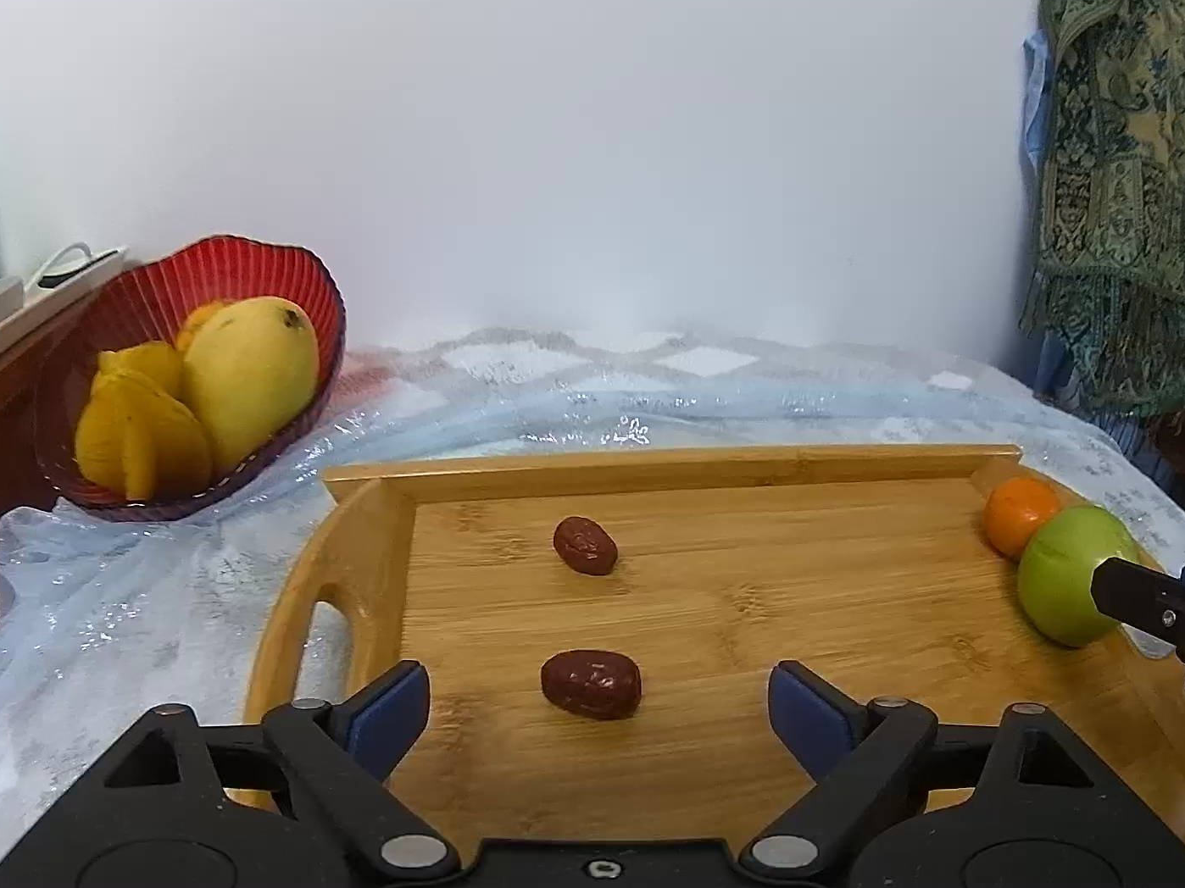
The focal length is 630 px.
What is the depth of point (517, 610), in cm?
23.3
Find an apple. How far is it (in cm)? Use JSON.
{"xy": [1060, 560], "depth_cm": 20.6}
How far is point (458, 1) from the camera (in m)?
0.38
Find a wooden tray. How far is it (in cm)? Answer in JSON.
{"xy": [853, 564], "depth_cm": 26.0}
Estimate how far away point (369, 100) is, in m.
0.42
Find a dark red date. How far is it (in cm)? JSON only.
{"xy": [589, 683], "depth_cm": 18.7}
